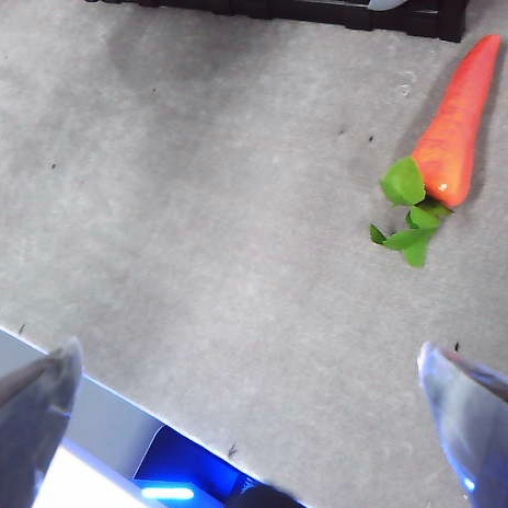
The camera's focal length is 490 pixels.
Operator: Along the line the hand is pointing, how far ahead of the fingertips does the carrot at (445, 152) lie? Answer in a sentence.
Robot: The forward distance from the fingertips along the approach axis to the carrot at (445, 152) is 206 mm.
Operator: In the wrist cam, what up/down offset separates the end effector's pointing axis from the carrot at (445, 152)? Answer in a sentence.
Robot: To line the gripper up with the carrot at (445, 152) in its own frame, it must move 22 mm up.
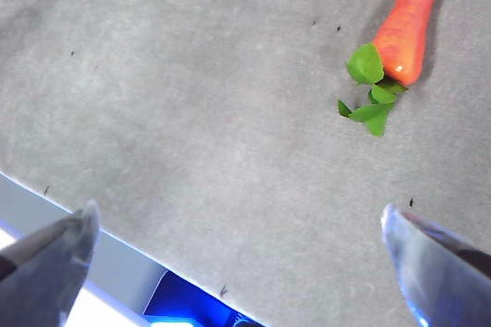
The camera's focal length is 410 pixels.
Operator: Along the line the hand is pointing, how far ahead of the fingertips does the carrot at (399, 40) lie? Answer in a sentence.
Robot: The forward distance from the fingertips along the approach axis to the carrot at (399, 40) is 207 mm.
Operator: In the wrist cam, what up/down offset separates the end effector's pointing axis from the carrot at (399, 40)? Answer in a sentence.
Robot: To line the gripper up with the carrot at (399, 40) in its own frame, it must move 26 mm up.
